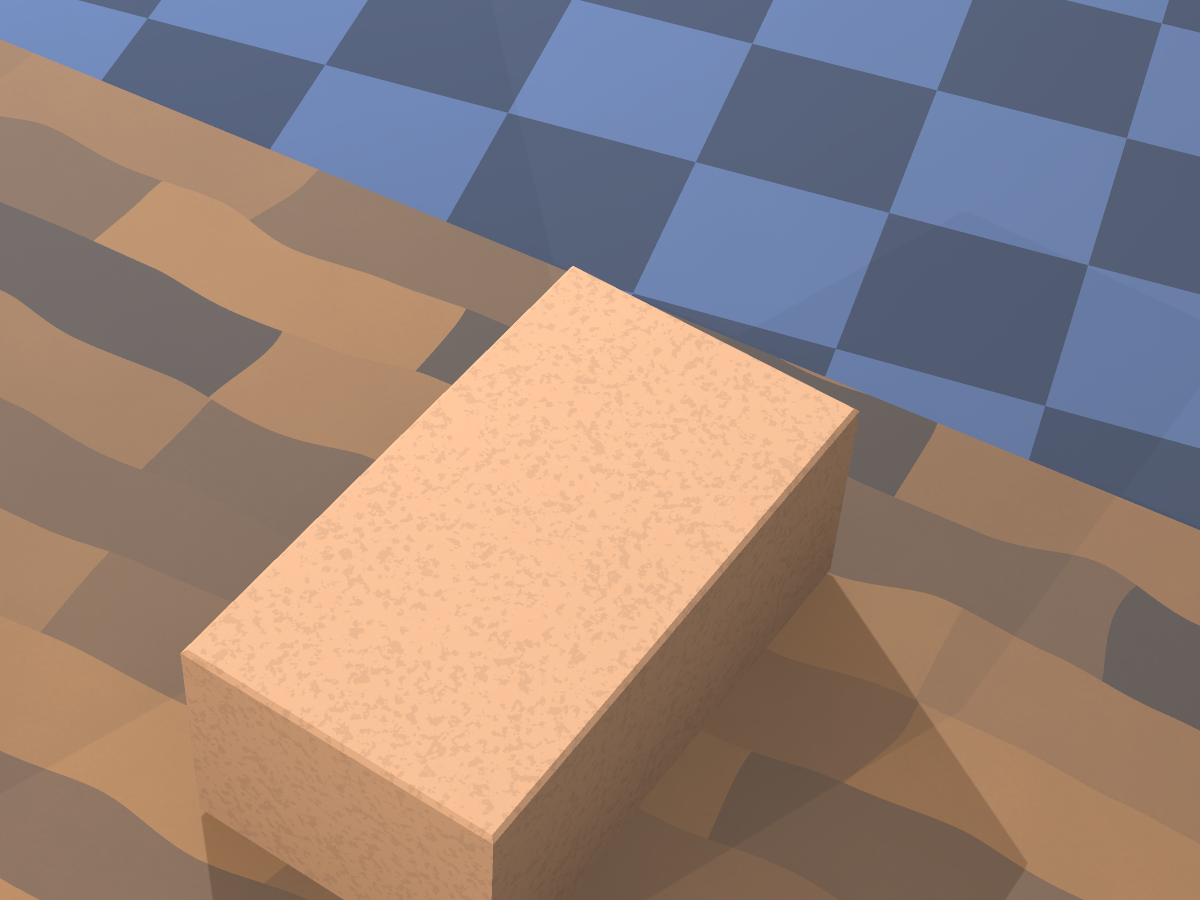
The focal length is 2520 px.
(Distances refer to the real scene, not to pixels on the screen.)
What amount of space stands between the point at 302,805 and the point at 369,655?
0.03 m

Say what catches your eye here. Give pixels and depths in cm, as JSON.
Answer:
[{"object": "box", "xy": [520, 608], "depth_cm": 39.4}]

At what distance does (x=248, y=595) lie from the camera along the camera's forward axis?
39.3cm

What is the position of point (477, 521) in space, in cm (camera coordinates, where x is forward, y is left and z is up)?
(40.5, 2.0, -1.2)

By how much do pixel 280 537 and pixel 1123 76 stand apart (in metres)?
0.22

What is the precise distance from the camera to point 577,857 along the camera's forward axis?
15.94 inches

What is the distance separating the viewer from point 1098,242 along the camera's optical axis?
522mm

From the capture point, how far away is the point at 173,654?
43.9 centimetres

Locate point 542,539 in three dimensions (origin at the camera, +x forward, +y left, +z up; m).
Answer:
(0.403, 0.009, -0.014)

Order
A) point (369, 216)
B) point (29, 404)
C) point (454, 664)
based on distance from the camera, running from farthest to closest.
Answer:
1. point (369, 216)
2. point (29, 404)
3. point (454, 664)

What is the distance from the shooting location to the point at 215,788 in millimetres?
409

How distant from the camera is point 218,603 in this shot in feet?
1.47

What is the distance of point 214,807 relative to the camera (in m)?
0.41

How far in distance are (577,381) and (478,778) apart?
0.271 ft

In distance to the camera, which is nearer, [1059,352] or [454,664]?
[454,664]

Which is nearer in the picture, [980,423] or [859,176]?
[980,423]

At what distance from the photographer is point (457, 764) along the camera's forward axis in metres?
0.37

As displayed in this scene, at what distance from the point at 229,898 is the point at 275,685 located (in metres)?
0.05
